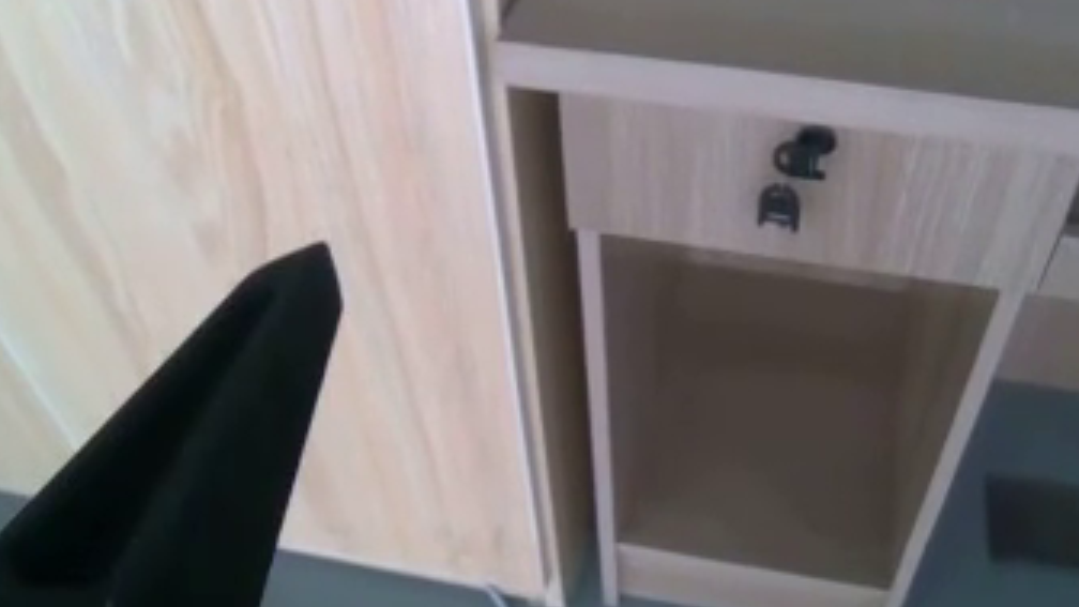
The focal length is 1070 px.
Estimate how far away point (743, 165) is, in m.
0.60
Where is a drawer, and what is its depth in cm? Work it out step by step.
Pixel: (926, 207)
Endpoints: (565, 162), (1059, 225)
Size in the image = √((1059 - 565)² + (225 - 162)²) = 498 px
True size ≈ 28.3 cm
Distance = focal length × true size / size in the image = 1070 × 28.3 / 498 = 60.8 cm
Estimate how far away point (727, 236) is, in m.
0.64
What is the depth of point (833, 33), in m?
0.57
